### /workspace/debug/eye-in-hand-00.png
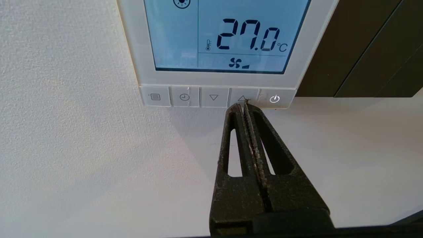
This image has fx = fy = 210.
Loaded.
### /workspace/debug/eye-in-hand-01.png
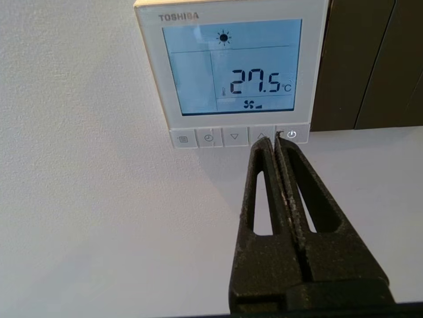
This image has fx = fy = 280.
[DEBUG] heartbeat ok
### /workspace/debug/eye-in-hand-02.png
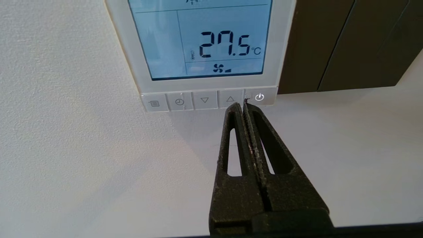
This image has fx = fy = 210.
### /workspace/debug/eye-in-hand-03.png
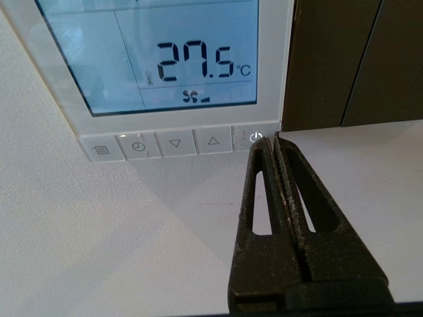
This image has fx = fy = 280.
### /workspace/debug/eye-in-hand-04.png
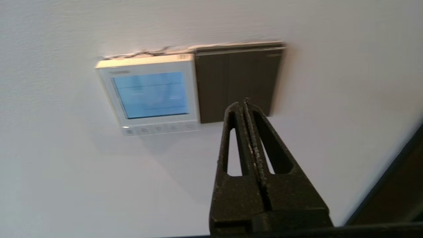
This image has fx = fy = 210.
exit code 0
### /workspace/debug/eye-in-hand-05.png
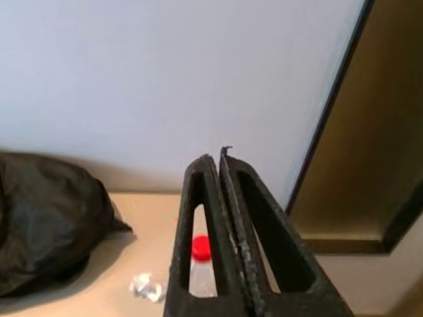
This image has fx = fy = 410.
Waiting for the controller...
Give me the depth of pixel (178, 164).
Its depth is about 30.7 inches.

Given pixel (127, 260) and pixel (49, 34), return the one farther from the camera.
Pixel (127, 260) is farther.

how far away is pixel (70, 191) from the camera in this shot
Depth: 26.3 inches.

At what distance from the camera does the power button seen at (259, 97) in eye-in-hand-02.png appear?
Around 5.0 inches.

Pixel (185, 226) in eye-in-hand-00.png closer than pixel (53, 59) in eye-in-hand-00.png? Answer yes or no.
no

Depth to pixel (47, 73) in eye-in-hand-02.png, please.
It's 5.8 inches away.

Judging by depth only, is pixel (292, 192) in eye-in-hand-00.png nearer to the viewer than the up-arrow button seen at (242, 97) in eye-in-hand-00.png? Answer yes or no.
yes

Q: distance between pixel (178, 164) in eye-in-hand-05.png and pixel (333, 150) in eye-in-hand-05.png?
Around 11.4 inches.

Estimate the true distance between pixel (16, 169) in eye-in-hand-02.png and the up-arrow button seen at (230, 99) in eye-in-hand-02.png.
9.1 inches or so.

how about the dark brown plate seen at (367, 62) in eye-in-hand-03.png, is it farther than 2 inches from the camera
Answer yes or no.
yes

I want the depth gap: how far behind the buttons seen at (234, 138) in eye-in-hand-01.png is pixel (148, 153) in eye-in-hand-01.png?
Something like 1.9 inches.

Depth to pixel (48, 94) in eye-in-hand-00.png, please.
5.6 inches from the camera.

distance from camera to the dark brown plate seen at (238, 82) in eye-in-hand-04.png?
The camera is 9.4 inches from the dark brown plate seen at (238, 82) in eye-in-hand-04.png.

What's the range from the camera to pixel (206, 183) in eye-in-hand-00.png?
Somewhere near 9.3 inches.

